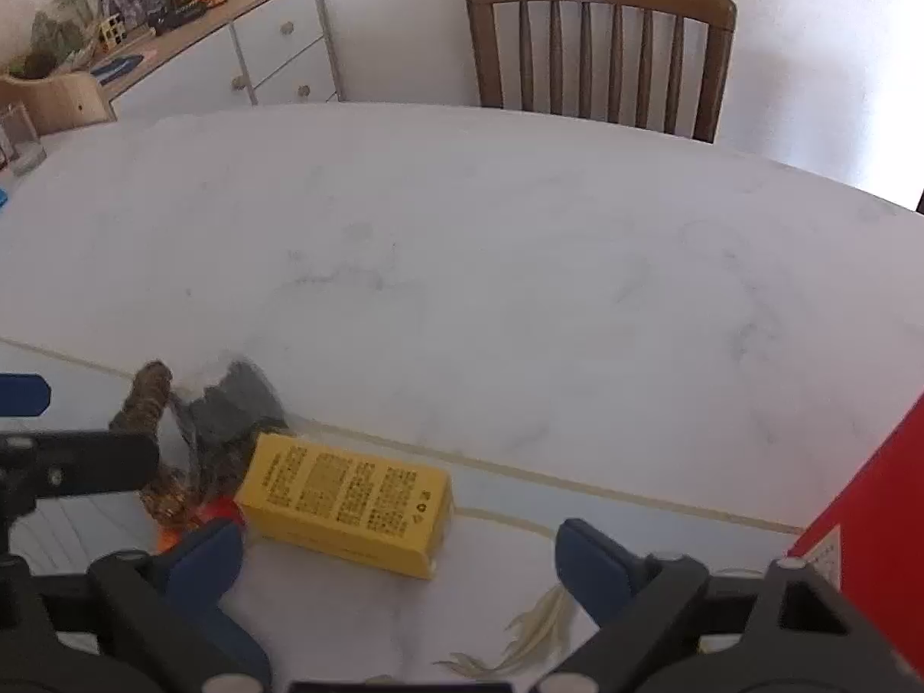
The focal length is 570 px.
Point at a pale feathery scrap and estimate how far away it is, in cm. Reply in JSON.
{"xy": [522, 636], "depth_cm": 18.2}
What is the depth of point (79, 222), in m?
0.414
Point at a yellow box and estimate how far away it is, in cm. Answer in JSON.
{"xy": [346, 510], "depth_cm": 18.8}
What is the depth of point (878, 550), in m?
0.110
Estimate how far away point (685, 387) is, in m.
0.234
